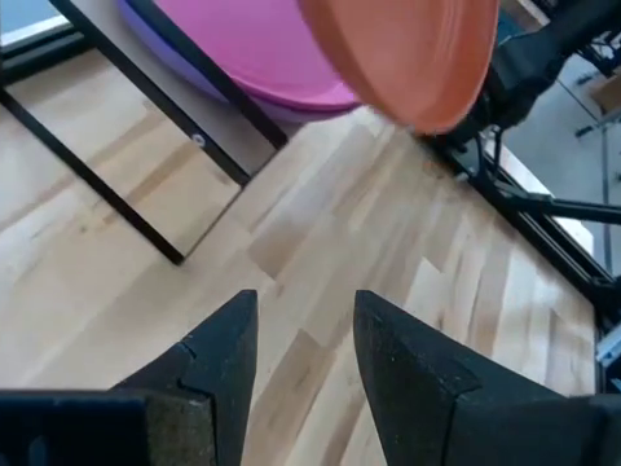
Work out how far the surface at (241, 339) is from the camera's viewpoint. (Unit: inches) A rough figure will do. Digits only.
3

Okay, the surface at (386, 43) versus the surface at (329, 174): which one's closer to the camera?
surface at (386, 43)

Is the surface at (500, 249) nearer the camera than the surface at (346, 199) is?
No

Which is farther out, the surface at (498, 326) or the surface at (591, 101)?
surface at (591, 101)

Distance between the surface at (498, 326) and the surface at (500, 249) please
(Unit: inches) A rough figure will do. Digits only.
5

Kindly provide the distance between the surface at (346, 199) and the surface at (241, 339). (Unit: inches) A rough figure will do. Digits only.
17

